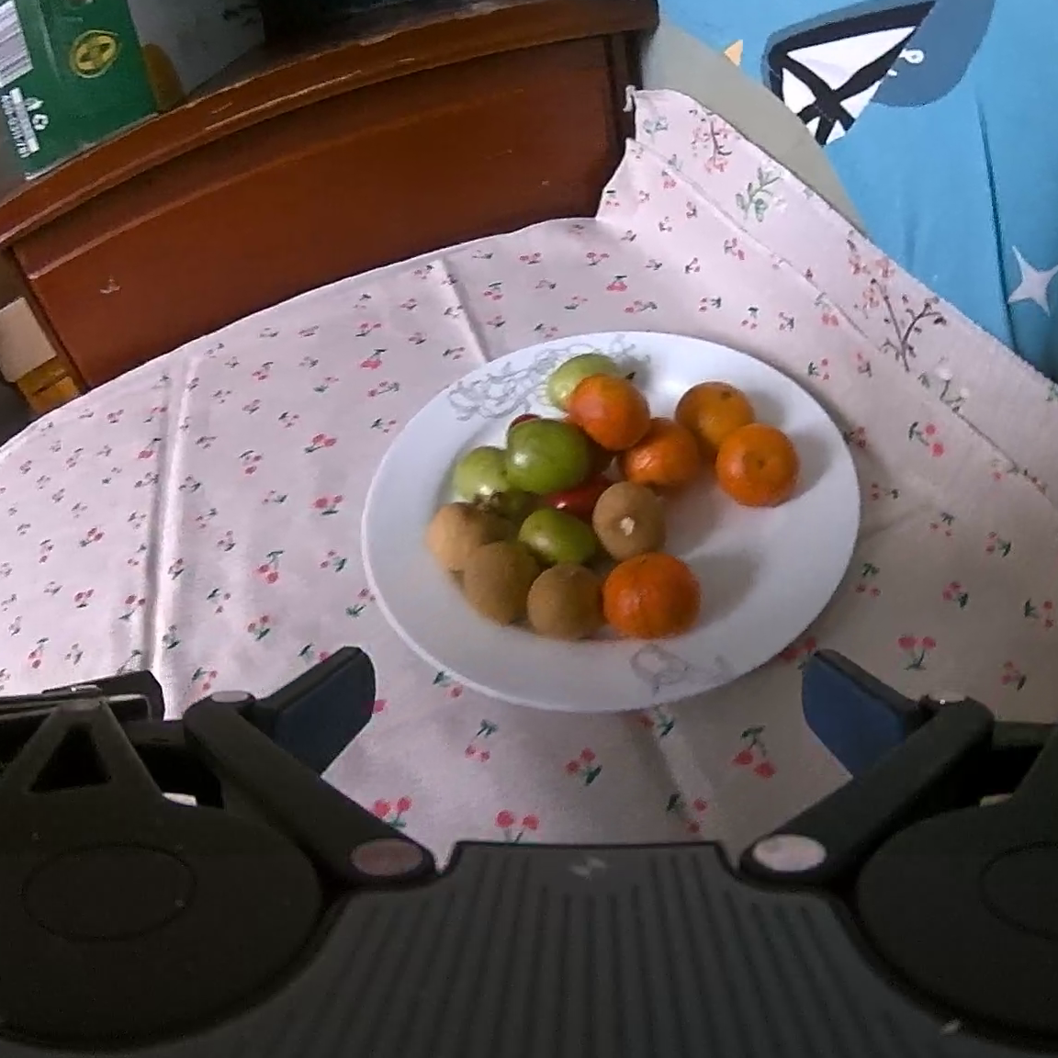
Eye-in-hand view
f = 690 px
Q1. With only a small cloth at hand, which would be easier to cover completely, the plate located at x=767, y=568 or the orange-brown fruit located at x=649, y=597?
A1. the orange-brown fruit

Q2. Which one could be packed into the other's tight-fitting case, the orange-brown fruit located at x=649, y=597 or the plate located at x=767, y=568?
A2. the orange-brown fruit

